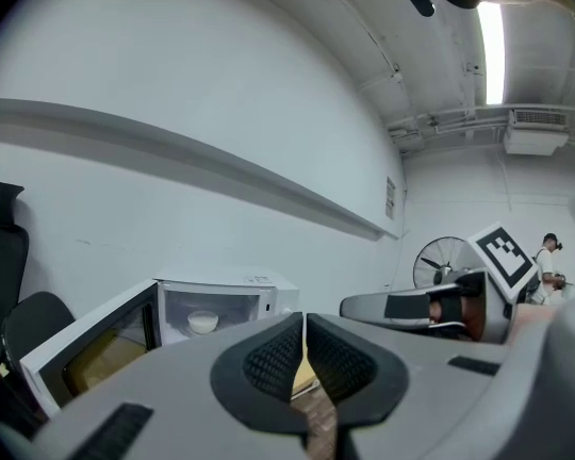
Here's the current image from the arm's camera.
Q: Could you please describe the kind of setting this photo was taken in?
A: A large indoor room with white walls and a high ceiling
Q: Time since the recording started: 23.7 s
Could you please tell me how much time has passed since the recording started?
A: 23.7 s
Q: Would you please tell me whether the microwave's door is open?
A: Yes, it is open
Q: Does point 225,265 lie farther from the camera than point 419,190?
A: no
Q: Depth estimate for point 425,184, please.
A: about 224.8 cm
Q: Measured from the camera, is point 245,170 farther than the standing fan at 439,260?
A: no
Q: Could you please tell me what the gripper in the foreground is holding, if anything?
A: It doesn't appear to be holding anything
